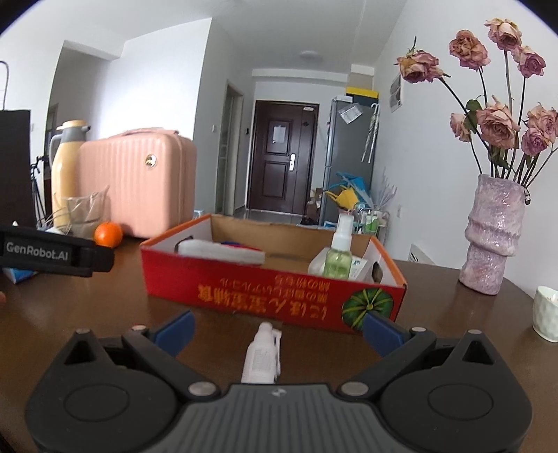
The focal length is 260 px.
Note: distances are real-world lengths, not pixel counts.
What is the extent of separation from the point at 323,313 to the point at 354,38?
130.54 inches

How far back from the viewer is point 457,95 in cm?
81.8

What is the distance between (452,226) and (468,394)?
1.14 metres

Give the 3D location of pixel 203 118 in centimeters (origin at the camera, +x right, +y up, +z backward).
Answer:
(-87.2, 152.0, -258.6)

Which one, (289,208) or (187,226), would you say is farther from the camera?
(289,208)

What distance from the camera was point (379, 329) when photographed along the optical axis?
4.27 inches

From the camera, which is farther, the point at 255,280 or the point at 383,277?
the point at 383,277

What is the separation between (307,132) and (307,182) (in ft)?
3.06

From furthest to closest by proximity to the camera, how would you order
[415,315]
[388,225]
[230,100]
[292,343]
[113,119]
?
[230,100], [113,119], [388,225], [415,315], [292,343]

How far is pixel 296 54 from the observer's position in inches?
118.45

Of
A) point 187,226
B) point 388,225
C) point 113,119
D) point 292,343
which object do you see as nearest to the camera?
point 292,343

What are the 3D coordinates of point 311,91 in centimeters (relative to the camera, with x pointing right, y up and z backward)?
(55.5, 284.1, -394.7)

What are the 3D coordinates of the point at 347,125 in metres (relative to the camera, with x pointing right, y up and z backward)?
(0.770, 1.431, -2.628)

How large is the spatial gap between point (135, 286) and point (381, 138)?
2.71m

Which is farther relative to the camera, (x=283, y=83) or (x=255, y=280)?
(x=283, y=83)

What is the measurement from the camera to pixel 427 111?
120.0 centimetres

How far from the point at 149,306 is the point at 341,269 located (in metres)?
0.24

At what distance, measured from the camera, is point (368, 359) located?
9.58 inches

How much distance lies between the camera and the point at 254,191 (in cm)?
475.4

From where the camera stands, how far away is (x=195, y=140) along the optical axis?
254.0 centimetres

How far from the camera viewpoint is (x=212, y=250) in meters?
0.26

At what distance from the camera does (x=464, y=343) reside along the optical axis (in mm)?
68

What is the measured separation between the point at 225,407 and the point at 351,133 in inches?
120.27
